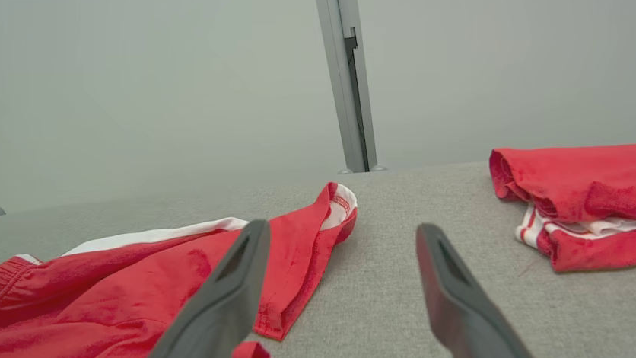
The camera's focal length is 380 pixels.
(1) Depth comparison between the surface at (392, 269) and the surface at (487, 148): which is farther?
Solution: My answer is the surface at (487, 148).
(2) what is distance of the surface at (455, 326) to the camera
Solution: The camera is 0.074 m from the surface at (455, 326).
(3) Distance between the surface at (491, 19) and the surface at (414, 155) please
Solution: About 0.260 m.
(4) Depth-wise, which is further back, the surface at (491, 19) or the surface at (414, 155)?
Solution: The surface at (414, 155), I'd say.
